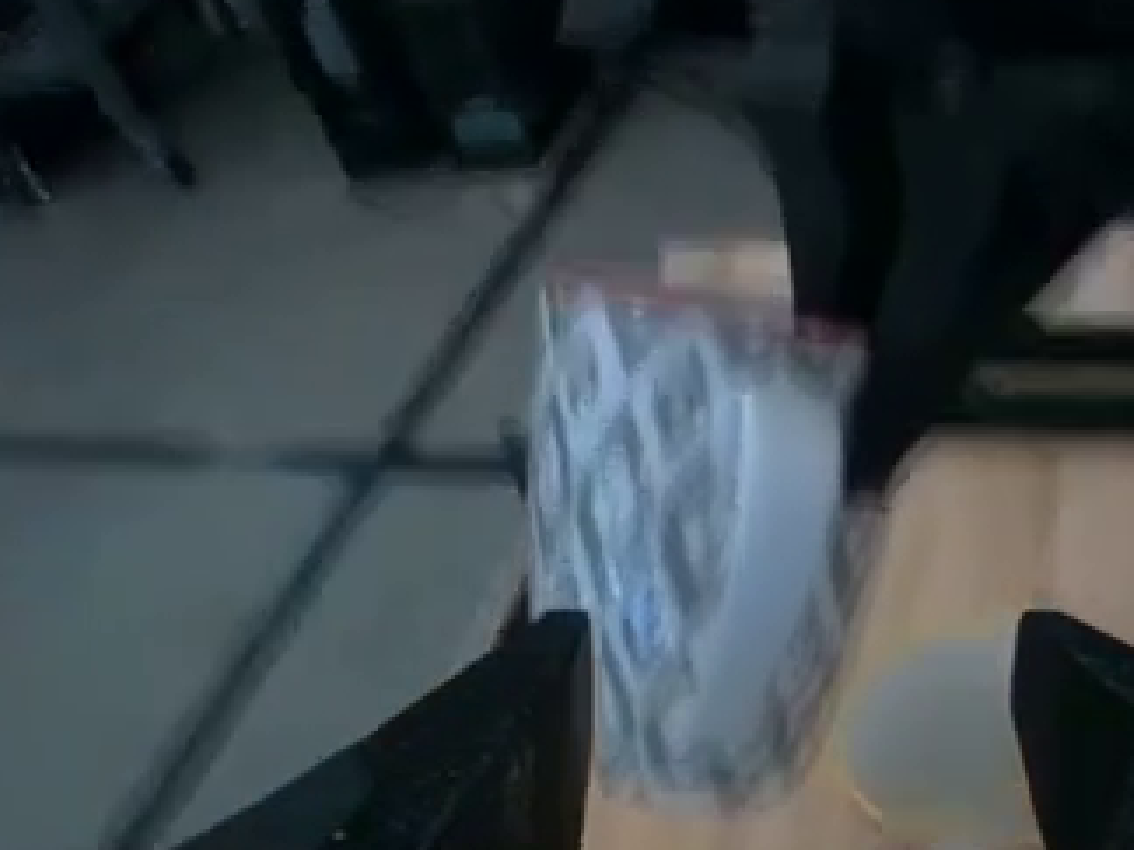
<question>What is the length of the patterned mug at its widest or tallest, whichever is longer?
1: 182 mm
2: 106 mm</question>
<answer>2</answer>
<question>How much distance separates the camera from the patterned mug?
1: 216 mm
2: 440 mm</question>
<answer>1</answer>
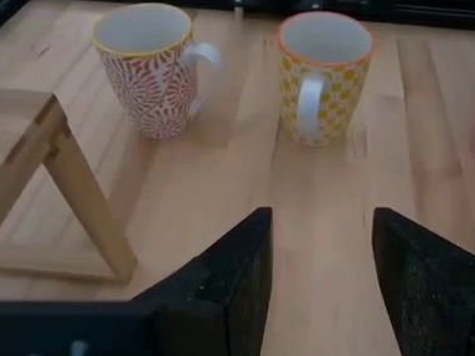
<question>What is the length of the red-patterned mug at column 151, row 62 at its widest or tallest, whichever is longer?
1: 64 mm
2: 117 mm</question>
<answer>2</answer>
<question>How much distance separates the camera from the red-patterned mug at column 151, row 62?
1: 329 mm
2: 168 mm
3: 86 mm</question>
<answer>1</answer>
